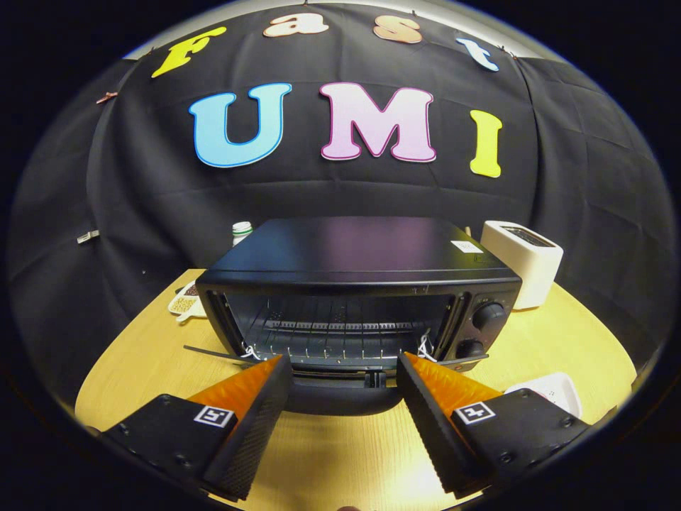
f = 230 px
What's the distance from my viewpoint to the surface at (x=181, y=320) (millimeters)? 371 mm
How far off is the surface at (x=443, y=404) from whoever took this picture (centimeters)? 7 cm
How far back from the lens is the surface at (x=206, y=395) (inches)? 3 in
